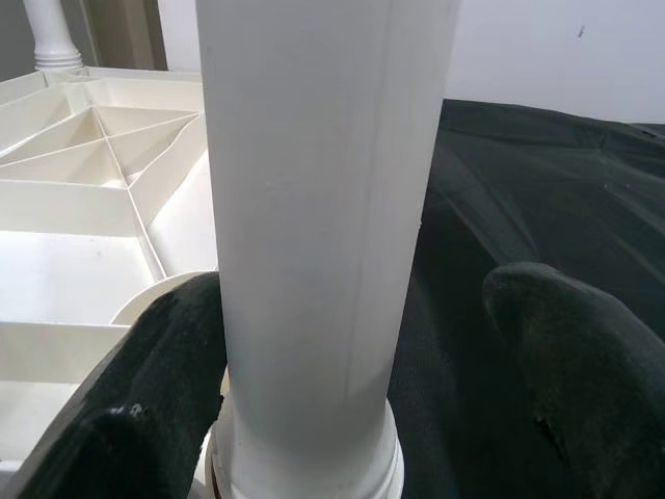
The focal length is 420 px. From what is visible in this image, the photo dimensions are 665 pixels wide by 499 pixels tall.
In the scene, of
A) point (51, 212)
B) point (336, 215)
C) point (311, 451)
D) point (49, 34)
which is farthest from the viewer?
point (49, 34)

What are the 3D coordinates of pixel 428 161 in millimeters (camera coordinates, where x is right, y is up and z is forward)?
(16, 14, 69)

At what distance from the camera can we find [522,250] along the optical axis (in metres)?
0.244

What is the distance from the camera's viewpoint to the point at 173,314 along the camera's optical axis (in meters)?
0.072

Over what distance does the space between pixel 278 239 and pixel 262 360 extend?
0.080 feet

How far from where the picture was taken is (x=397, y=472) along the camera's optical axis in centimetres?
9.6

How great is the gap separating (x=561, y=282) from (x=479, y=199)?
23.6cm

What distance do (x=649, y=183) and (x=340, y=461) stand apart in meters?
0.441

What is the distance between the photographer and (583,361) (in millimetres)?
67

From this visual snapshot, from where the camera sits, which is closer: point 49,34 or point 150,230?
point 150,230

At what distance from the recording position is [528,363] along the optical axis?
81 mm

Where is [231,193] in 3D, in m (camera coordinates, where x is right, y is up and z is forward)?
(-0.016, 0.008, 0.065)

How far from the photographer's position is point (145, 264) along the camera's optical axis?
8.83 inches

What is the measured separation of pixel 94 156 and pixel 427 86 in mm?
316

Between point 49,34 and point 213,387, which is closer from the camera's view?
point 213,387

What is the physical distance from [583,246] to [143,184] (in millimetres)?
279

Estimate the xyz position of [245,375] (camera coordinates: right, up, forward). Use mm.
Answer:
(-16, -25, 80)

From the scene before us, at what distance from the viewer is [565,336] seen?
0.235 ft

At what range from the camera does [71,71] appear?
467mm

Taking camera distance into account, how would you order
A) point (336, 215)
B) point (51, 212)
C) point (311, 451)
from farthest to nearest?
1. point (51, 212)
2. point (311, 451)
3. point (336, 215)

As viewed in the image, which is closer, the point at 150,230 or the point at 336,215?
the point at 336,215

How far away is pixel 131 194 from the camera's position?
25.2 cm

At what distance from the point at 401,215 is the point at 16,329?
0.152 metres
